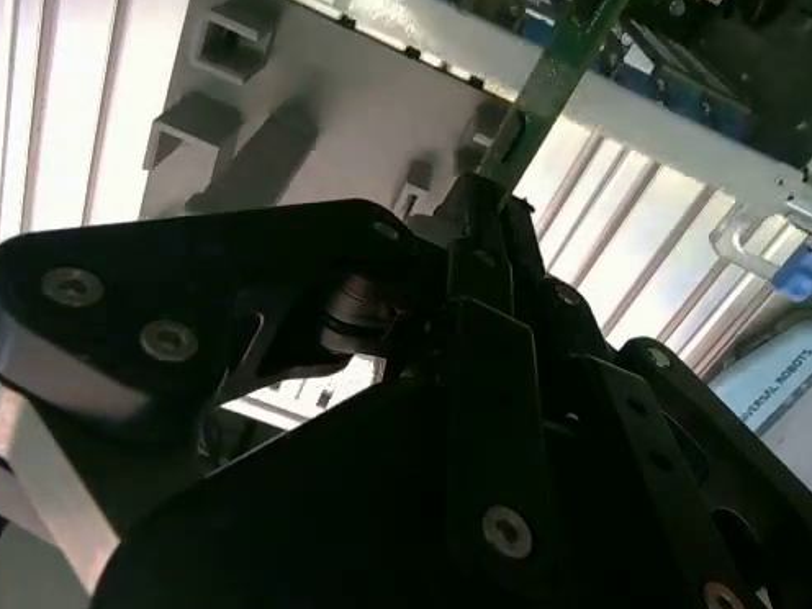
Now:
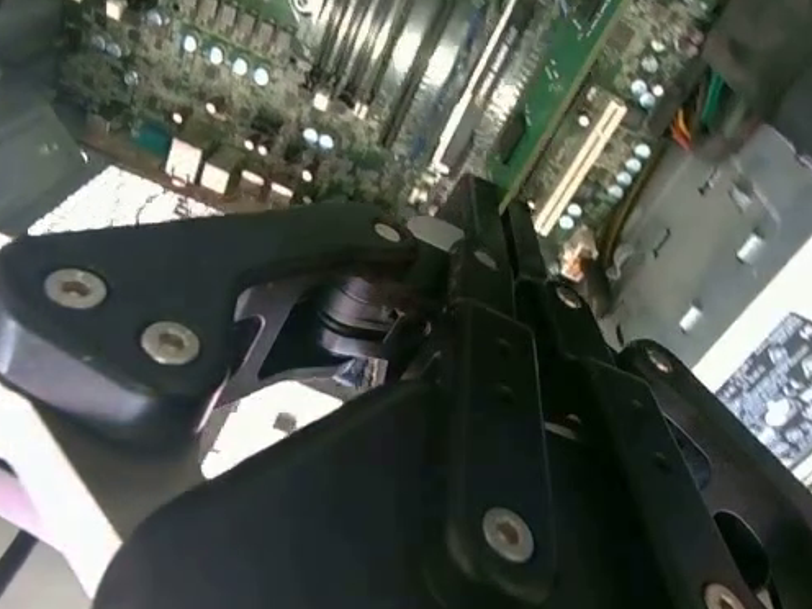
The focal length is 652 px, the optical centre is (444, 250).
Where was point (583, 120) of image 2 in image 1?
out of view
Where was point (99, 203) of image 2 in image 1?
out of view
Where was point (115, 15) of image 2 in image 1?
out of view
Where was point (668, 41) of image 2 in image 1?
out of view
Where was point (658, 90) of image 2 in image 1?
out of view
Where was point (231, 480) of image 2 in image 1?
on the gripper
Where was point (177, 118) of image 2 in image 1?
out of view
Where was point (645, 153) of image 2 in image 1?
out of view
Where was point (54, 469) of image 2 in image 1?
on the gripper
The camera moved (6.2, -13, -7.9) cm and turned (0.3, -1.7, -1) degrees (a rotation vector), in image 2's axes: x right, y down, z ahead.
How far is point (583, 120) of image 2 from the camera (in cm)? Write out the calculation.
Match in image 1: out of view, so can't triangulate
Depth ≈ 34.2 cm
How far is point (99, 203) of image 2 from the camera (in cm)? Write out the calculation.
Match in image 1: out of view, so can't triangulate
Depth ≈ 32.4 cm
